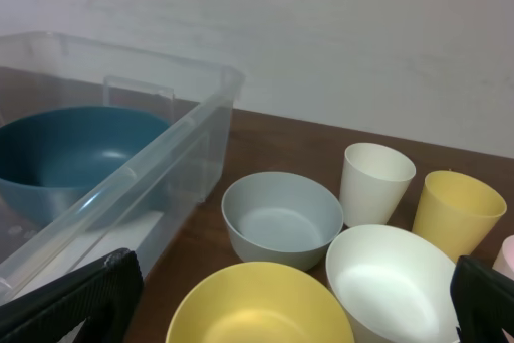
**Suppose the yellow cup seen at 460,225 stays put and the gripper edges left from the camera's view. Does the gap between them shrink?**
No.

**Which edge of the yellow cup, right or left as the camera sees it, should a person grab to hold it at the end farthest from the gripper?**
Right.

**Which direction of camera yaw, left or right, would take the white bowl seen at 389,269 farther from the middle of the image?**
Left.

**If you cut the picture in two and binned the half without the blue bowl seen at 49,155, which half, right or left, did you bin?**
Right.

